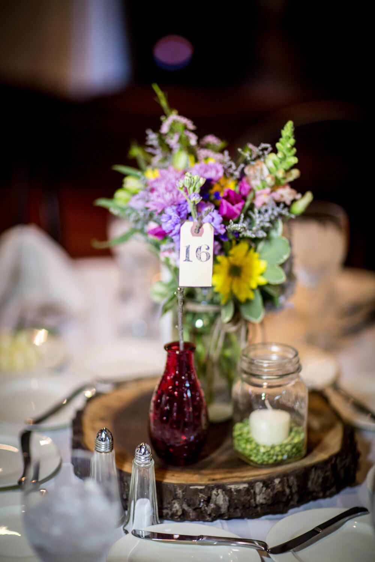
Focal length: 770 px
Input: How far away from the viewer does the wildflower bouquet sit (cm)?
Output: About 85.2 centimeters.
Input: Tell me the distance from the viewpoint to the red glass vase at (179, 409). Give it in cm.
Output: About 82.0 centimeters.
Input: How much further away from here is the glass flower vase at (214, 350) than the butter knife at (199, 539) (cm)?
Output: About 18.5 centimeters.
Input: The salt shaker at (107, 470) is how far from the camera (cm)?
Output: About 74.4 centimeters.
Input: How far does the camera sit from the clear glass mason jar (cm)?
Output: About 84.6 centimeters.
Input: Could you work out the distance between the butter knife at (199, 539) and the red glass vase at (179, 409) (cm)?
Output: About 13.6 centimeters.
